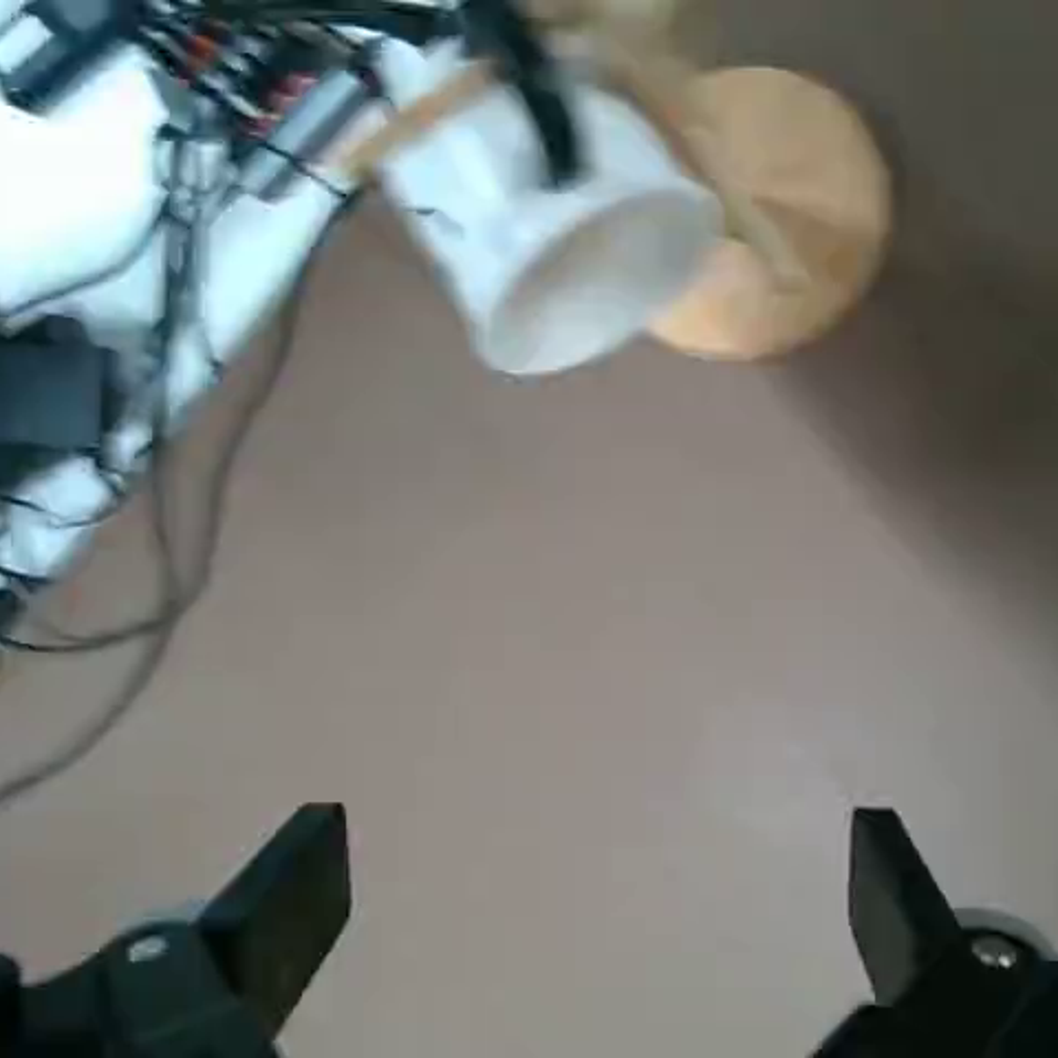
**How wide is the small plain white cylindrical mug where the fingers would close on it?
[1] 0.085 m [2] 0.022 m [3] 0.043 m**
1

